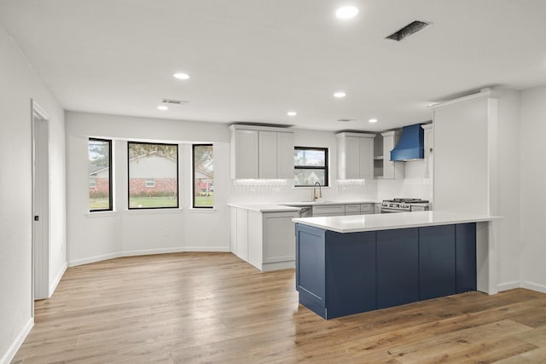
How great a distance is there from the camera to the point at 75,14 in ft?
7.70

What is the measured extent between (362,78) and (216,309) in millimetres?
2937

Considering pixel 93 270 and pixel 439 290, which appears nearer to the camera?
pixel 439 290

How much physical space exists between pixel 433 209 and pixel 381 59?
2.52 m

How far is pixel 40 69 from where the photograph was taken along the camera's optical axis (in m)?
3.50

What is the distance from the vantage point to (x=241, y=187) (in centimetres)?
684

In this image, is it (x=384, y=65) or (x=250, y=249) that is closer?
(x=384, y=65)

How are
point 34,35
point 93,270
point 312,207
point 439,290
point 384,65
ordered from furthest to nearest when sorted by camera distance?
point 312,207
point 93,270
point 439,290
point 384,65
point 34,35

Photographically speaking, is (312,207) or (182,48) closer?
(182,48)

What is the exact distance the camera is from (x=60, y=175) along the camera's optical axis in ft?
16.5

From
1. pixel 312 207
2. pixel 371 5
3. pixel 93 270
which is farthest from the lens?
pixel 312 207

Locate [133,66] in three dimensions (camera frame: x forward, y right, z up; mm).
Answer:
(3402, -1350, 1123)

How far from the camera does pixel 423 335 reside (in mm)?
3057

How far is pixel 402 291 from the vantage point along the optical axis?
150 inches

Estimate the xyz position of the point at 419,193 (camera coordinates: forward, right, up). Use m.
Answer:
(7.00, 2.91, -0.24)

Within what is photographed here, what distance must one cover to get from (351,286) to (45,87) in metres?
4.07

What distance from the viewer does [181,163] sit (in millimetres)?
6844

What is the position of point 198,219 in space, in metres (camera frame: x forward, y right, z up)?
(6.76, -1.44, -0.72)

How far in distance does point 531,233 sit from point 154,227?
5.85 m

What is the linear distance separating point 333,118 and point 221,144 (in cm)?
215

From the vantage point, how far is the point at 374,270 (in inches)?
143

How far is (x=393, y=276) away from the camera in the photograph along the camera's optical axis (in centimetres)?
375

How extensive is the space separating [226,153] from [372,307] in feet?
13.4
